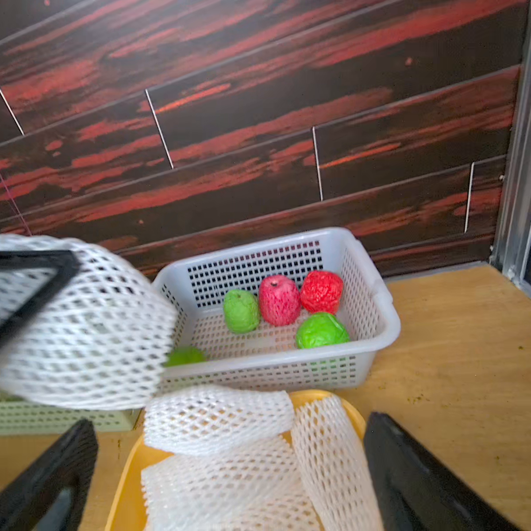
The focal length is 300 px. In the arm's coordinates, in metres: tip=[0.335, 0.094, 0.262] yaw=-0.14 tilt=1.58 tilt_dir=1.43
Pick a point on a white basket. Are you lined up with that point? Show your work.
White basket: at (257, 360)
Where the gripper would land if lowered straight down: below the image
Offset right in the image ≈ -0.009 m
Offset up in the image ≈ 0.185 m
Image right, in the arm's axes = (cos(yaw), sin(yaw)) = (cos(-0.14), sin(-0.14)) = (0.990, -0.140)
Image up, in the arm's axes = (-sin(yaw), cos(yaw)) = (0.140, 0.990)
Move = offset right · image right + offset up · image up = -0.009 · (0.990, -0.140) + 0.185 · (0.140, 0.990) = (0.017, 0.184) m
Goal = tip + move = (0.335, 0.094) + (0.017, 0.184) = (0.352, 0.278) m
Distance to move = √(0.017² + 0.184²) = 0.185 m
Lined up (within 0.02 m)? 0.185 ≥ 0.02, so no
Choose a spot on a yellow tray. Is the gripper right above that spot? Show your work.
Yellow tray: at (124, 505)
Where the gripper would land if lowered straight down: below the image
Offset right in the image ≈ -0.159 m
Offset up in the image ≈ 0.095 m
Image right, in the arm's axes = (cos(yaw), sin(yaw)) = (cos(-0.14), sin(-0.14)) = (0.990, -0.140)
Image up, in the arm's axes = (-sin(yaw), cos(yaw)) = (0.140, 0.990)
Move = offset right · image right + offset up · image up = -0.159 · (0.990, -0.140) + 0.095 · (0.140, 0.990) = (-0.144, 0.116) m
Goal = tip + move = (0.335, 0.094) + (-0.144, 0.116) = (0.191, 0.210) m
Distance to move = √((-0.144)² + 0.116²) = 0.185 m
Lined up (within 0.02 m)? 0.185 ≥ 0.02, so no
